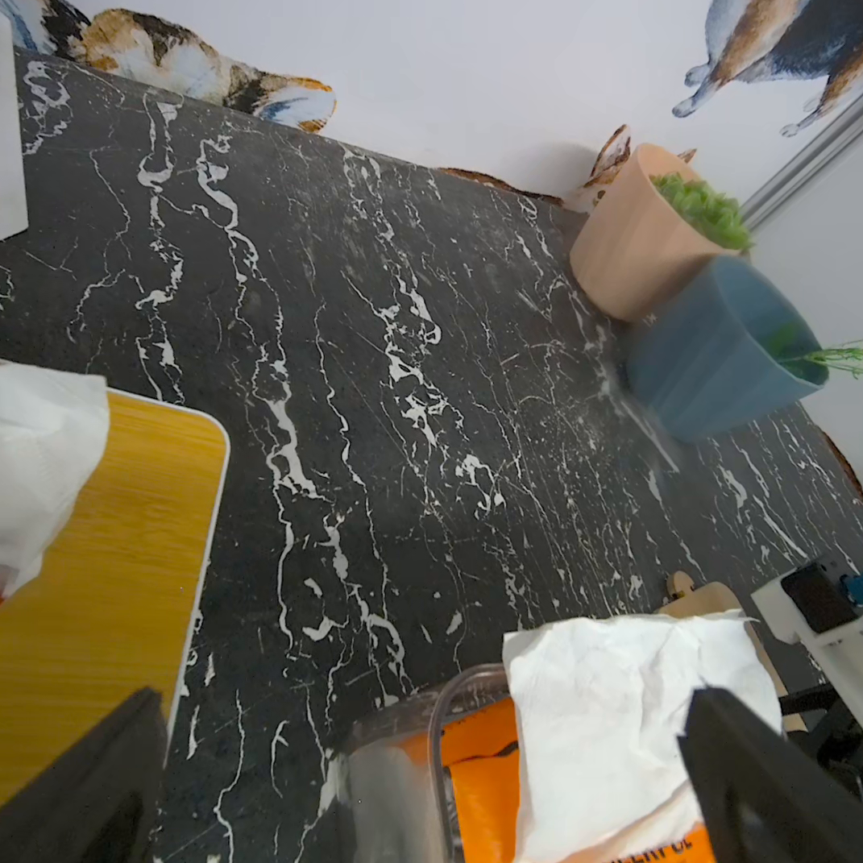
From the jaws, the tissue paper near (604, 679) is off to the right as seen in the photo.
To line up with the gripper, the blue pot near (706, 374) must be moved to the left in this image.
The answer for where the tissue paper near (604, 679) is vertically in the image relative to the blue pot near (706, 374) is down.
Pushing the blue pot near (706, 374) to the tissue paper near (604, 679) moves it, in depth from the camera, closer
